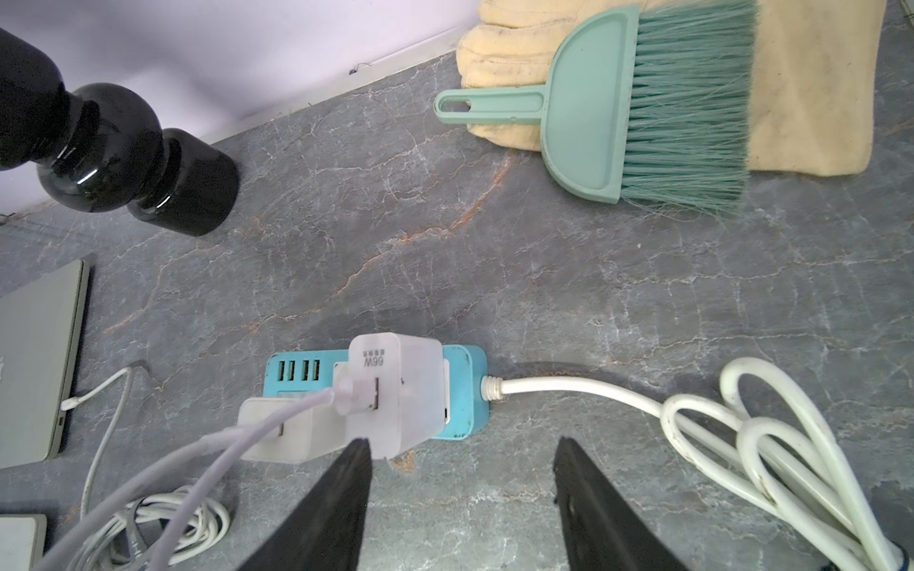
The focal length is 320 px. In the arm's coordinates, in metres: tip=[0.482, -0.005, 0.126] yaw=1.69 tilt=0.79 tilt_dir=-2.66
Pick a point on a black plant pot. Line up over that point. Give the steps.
Black plant pot: at (103, 151)
Spot straight below the gripper: (519, 417)
Offset right in the picture ≈ -0.297 m
Offset up in the picture ≈ 0.178 m
Picture right, in the arm's axes = (cos(yaw), sin(yaw)) = (cos(1.69), sin(1.69)) = (-0.119, 0.993)
Picture up, in the arm's axes = (-sin(yaw), cos(yaw)) = (-0.993, -0.119)
Move = offset right × picture right + offset up × picture up = -0.297 × (-0.119, 0.993) + 0.178 × (-0.993, -0.119) = (-0.141, -0.316) m
Goal = tip + move = (0.482, -0.005) + (-0.141, -0.316) = (0.341, -0.321) m
Length of the move = √((-0.141)² + (-0.316)²) = 0.346 m
Lined up before moving (within 0.02 m)? 0.346 ≥ 0.02, so no
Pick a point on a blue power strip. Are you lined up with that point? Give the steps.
Blue power strip: at (300, 371)
Spot straight below the gripper: (519, 417)
Offset right in the picture ≈ -0.145 m
Offset up in the picture ≈ 0.024 m
Picture right, in the arm's axes = (cos(yaw), sin(yaw)) = (cos(1.69), sin(1.69)) = (-0.119, 0.993)
Picture up, in the arm's axes = (-sin(yaw), cos(yaw)) = (-0.993, -0.119)
Move = offset right × picture right + offset up × picture up = -0.145 × (-0.119, 0.993) + 0.024 × (-0.993, -0.119) = (-0.007, -0.147) m
Goal = tip + move = (0.482, -0.005) + (-0.007, -0.147) = (0.475, -0.152) m
Length of the move = √((-0.007)² + (-0.147)²) = 0.147 m
Lined up (within 0.02 m)? 0.147 ≥ 0.02, so no
